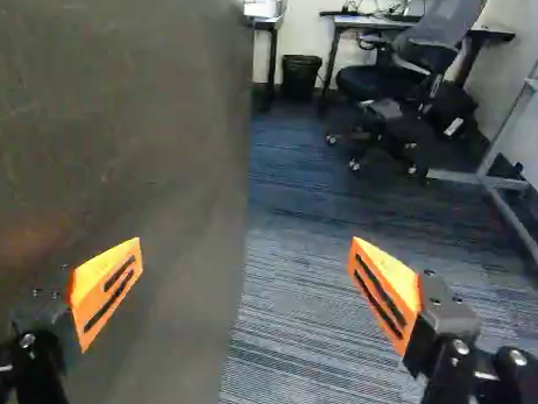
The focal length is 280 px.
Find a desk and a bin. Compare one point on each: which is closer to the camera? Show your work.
Desk: at (356, 23), depth ≈ 209.9 cm
Bin: at (302, 76), depth ≈ 265.1 cm
Comparison: 209.9 < 265.1
Closer: desk
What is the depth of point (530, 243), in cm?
122.1
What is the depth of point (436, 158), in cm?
197.9
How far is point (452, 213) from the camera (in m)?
1.511
